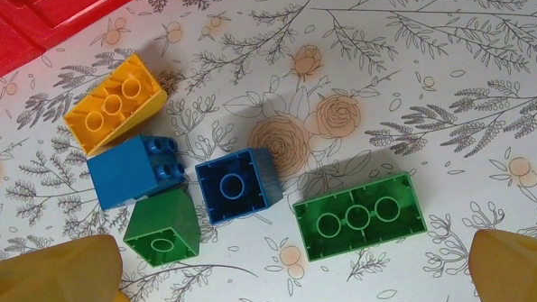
### would sliding the gripper to the right take it further from the loose blue brick @ <236, 185>?
a) No b) Yes
b

### If the three-stud green brick @ <360, 216> stays put, which way does the loose blue brick @ <236, 185> go to reach it, right or left?
a) left b) right
b

